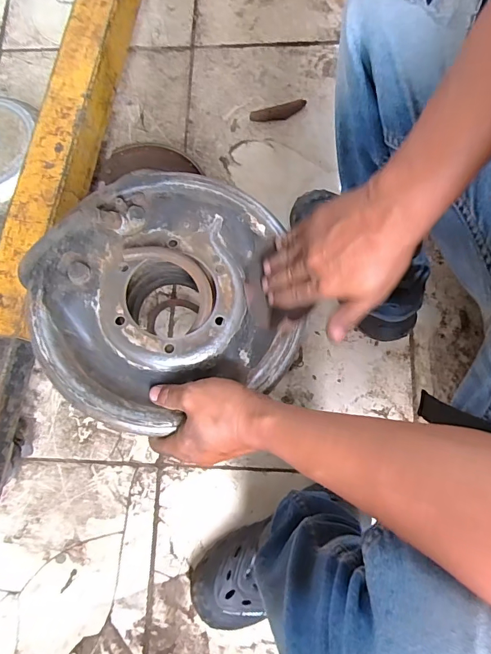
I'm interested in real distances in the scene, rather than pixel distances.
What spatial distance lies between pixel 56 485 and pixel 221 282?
1.539 feet

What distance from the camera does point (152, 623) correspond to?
0.624m

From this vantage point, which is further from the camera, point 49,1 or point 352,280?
point 49,1

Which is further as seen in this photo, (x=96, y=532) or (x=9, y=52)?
(x=9, y=52)

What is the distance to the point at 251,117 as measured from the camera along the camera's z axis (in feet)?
2.593

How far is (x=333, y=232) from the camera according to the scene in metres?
0.338

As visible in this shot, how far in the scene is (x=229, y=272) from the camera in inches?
17.09

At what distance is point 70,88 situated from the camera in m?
0.622

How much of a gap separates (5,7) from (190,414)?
98.2cm

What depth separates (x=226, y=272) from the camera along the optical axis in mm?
432

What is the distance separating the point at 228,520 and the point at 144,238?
1.476 ft

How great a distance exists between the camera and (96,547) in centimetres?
64.4

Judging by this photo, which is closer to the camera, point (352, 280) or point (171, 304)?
point (352, 280)

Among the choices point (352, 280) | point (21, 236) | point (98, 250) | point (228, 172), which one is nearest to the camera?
point (352, 280)

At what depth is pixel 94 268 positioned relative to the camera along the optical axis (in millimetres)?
424

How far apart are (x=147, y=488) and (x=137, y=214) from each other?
1.446 ft

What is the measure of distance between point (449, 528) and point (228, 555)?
1.424 feet

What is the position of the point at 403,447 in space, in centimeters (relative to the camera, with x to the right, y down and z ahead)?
(10.1, 7.7, 26.8)

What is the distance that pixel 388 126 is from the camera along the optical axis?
0.392m

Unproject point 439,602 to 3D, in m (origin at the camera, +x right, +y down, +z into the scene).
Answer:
(0.107, 0.151, 0.229)

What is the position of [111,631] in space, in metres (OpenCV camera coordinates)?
(-0.199, 0.453, 0.622)

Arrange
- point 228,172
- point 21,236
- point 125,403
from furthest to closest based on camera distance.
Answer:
point 228,172 > point 21,236 > point 125,403

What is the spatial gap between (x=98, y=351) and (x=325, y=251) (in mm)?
244
